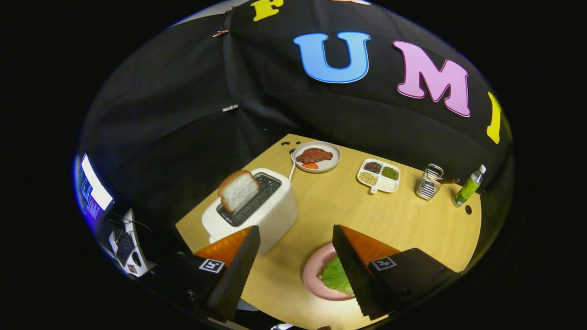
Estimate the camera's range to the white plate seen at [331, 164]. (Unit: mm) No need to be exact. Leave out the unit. 611
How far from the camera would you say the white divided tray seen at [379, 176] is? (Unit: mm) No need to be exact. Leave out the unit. 501
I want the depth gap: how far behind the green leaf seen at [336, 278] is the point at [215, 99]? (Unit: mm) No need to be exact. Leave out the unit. 448
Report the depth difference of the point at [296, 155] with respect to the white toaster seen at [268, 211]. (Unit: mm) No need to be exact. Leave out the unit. 382
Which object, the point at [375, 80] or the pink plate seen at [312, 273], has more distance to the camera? point at [375, 80]
